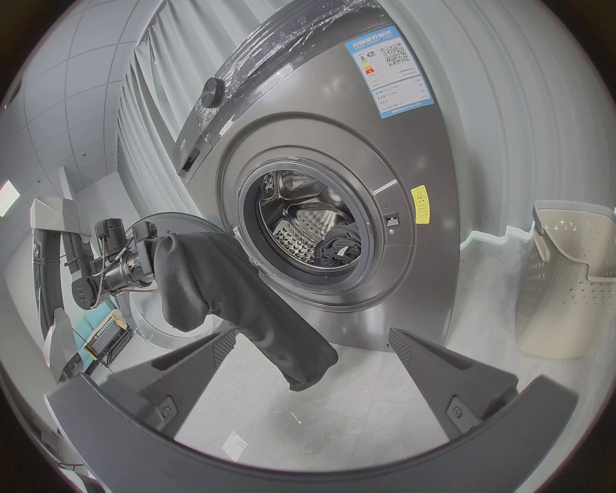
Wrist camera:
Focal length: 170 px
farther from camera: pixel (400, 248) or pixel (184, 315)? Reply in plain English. Pixel (400, 248) is further.
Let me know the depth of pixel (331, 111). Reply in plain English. Roughly 18.1 cm from the viewpoint.
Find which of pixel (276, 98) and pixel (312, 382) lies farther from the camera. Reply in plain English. pixel (312, 382)
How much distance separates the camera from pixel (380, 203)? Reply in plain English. 23.2 cm or so.
